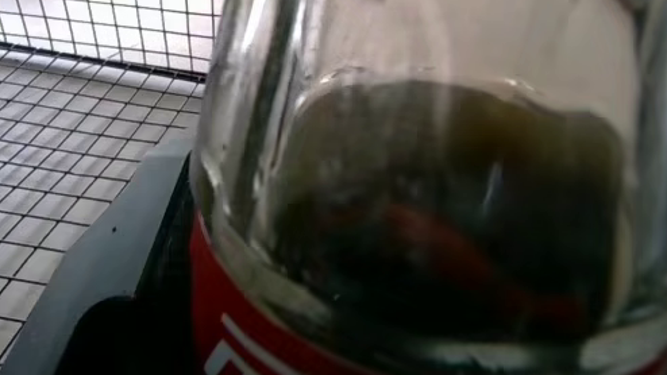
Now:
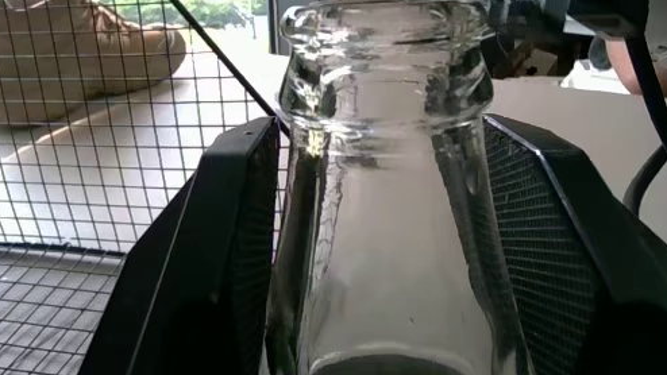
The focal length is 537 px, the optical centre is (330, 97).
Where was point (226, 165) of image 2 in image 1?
on the gripper
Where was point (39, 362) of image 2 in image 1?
out of view
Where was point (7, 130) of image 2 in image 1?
out of view
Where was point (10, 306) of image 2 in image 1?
out of view
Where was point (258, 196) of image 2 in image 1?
on the gripper
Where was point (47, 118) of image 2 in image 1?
out of view
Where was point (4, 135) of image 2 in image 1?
out of view
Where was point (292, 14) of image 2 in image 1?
out of view
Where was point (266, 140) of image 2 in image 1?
on the gripper
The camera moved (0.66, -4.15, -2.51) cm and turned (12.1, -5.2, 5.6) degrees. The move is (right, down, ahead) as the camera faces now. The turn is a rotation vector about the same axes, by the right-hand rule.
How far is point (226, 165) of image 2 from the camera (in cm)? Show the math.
In image 1: it moves with the camera, so can't triangulate
Depth ≈ 7.9 cm
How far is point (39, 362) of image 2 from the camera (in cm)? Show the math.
In image 1: out of view, so can't triangulate
Depth ≈ 23.1 cm
